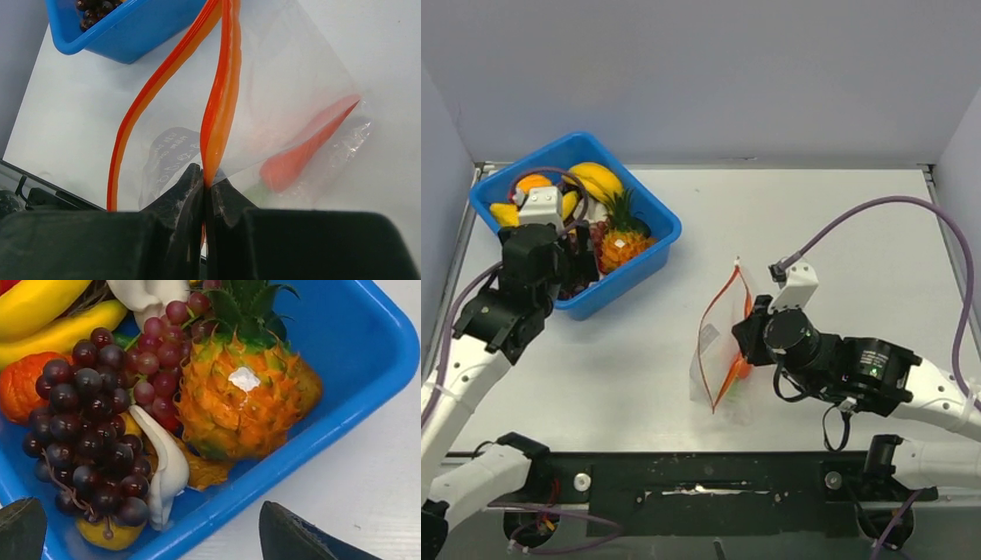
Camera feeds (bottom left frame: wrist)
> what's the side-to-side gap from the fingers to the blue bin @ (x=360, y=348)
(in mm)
Right: 158mm
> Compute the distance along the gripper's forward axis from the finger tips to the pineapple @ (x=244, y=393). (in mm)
151mm
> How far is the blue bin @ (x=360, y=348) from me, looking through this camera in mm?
335mm
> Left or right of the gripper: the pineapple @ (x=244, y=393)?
Right
